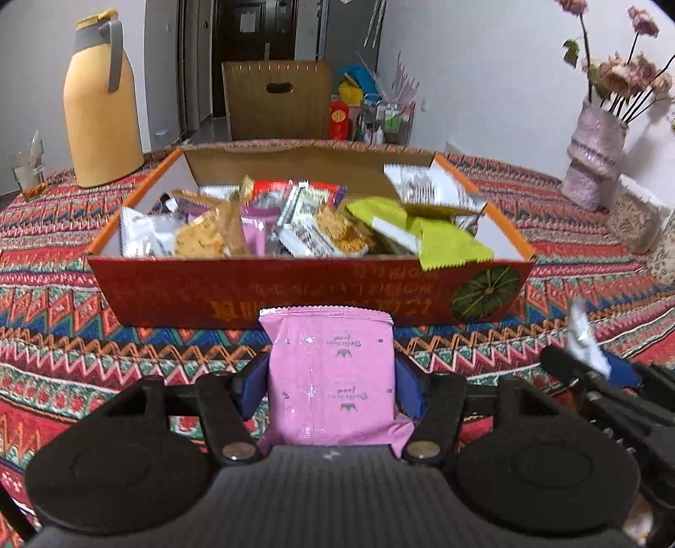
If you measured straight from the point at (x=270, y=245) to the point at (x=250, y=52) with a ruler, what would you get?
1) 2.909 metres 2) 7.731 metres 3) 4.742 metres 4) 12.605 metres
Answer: 3) 4.742 metres
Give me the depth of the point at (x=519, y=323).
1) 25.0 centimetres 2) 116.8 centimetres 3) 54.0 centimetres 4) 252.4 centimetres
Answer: 1) 25.0 centimetres
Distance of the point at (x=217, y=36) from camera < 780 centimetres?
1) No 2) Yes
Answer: 2) Yes
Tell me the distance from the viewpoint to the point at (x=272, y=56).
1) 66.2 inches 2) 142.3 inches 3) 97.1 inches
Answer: 2) 142.3 inches
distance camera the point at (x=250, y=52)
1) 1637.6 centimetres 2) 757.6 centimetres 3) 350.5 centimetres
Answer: 3) 350.5 centimetres
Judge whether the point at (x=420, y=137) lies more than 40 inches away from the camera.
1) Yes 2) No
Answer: 1) Yes
